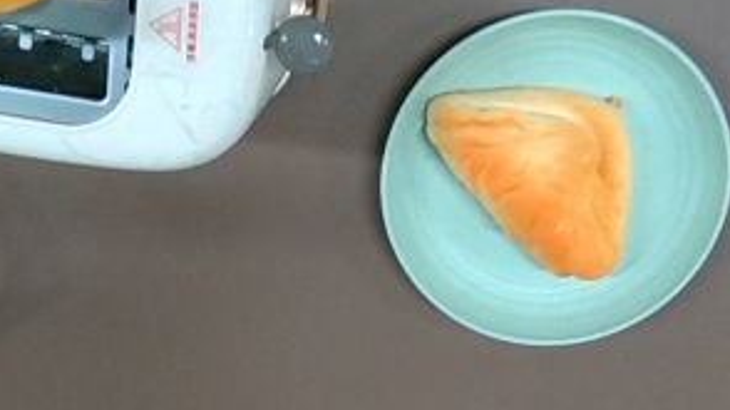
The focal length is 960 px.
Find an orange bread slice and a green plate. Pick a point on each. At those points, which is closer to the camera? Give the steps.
Orange bread slice: pixel (542, 155), depth ≈ 51.5 cm
Green plate: pixel (460, 257), depth ≈ 58.0 cm
Comparison: 51.5 < 58.0
Answer: orange bread slice
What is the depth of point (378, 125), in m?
0.559
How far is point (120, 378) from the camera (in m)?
0.633
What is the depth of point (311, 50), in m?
0.397
